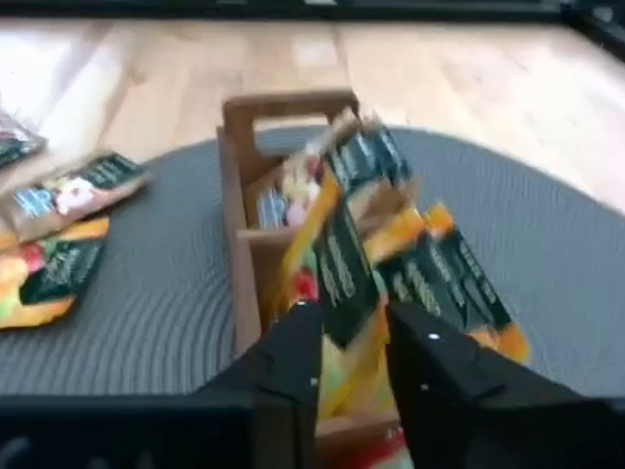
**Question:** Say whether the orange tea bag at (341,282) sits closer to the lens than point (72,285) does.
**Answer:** Yep

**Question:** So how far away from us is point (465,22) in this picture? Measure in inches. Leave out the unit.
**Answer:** 19.7

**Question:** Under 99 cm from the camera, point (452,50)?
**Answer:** Yep

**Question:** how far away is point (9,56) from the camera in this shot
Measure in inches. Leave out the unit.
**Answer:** 15.0

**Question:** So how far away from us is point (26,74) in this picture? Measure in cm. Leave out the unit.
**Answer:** 35.8

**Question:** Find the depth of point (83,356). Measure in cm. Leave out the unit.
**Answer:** 17.5

